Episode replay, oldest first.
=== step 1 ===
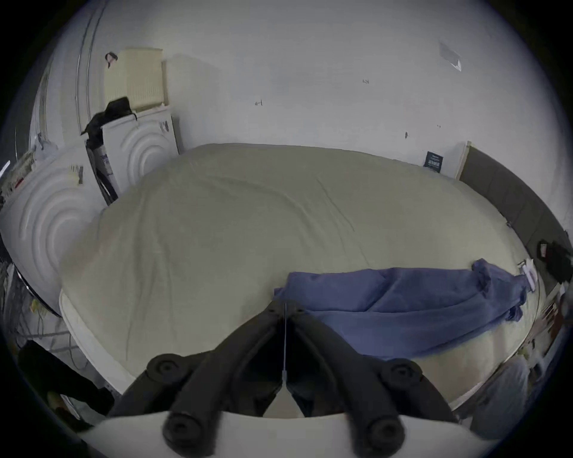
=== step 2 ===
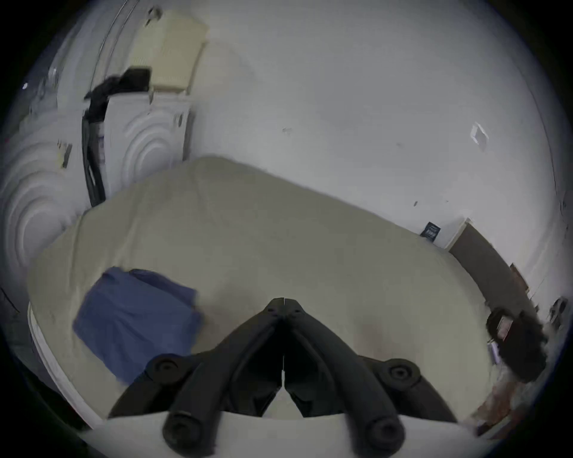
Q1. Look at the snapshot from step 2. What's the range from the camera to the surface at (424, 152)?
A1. Estimated at 75.7 centimetres.

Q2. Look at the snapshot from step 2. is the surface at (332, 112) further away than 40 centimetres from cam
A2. yes

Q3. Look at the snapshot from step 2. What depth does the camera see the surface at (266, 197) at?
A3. It's roughly 65.7 centimetres from the lens.

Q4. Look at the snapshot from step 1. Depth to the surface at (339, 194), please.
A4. Looks like 45.3 centimetres.

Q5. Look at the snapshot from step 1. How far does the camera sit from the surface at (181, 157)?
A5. About 79.4 centimetres.

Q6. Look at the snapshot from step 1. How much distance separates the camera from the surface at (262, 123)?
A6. Close to 92.2 centimetres.

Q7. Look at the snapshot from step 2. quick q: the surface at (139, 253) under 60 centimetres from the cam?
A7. yes

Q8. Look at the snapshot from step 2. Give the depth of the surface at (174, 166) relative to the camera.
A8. Approximately 64.0 centimetres.

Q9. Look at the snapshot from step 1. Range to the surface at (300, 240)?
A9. Roughly 31.4 centimetres.

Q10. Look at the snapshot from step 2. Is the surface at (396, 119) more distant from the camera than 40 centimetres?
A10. yes

